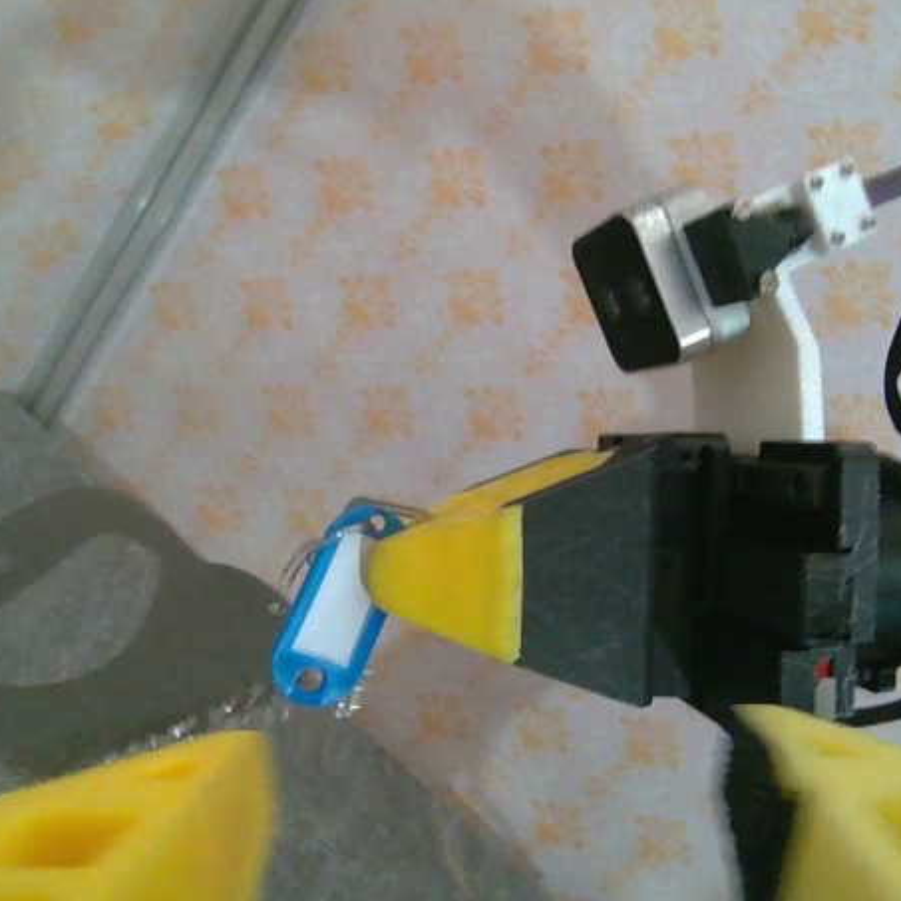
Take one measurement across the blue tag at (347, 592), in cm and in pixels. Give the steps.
Physical size ≈ 4.8 cm
Edges: (302, 703), (382, 507)
Apparent size = sqrt((382 - 302)^2 + (703 - 507)^2) = 212 px
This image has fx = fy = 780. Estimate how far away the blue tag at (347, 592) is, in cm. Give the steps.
Distance = focal length * physical size / apparent size = 780 * 4.8 / 212 = 17.7 cm
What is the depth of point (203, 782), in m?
0.076
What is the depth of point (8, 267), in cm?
61.0
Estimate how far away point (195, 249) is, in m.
0.683
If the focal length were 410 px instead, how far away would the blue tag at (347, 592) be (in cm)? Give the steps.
Distance = focal length * physical size / apparent size = 410 * 4.8 / 212 = 9.3 cm
